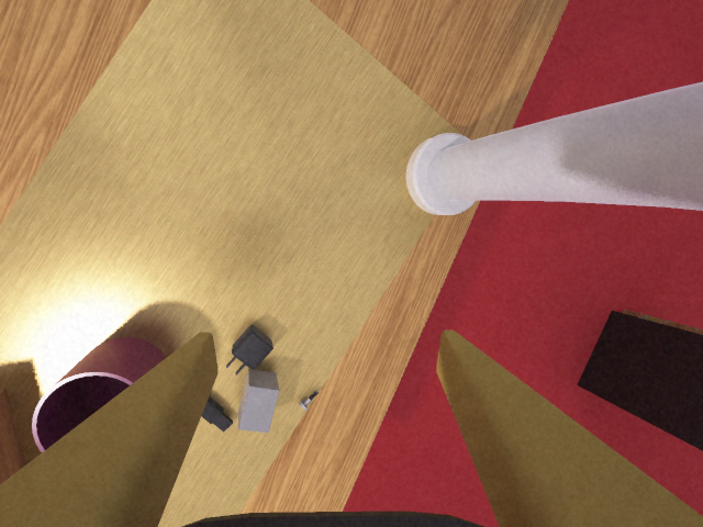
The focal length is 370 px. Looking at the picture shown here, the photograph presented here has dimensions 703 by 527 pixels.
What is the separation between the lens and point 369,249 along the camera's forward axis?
42.5 centimetres

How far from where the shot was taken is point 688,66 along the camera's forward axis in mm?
1365

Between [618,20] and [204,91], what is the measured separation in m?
1.488

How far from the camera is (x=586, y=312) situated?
139.3cm

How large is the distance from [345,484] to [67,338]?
1.157ft

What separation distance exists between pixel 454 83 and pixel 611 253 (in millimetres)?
1265

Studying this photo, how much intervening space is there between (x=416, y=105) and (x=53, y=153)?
36.4 centimetres

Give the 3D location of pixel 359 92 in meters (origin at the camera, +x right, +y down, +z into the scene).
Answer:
(0.007, -0.182, 0.397)

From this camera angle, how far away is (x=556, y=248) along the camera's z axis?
1.317 meters

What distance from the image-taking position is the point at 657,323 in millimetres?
1272

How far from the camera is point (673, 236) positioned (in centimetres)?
145.9

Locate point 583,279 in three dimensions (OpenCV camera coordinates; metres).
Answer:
(0.816, 0.055, 1.369)

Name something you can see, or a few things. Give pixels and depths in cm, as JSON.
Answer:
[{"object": "plug", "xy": [250, 348], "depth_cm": 37.3}, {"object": "block", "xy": [258, 401], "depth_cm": 36.8}, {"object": "mug", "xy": [91, 390], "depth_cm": 35.7}, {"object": "bolt", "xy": [308, 401], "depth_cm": 42.0}]

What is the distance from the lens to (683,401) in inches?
44.61

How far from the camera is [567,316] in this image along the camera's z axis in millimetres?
1372
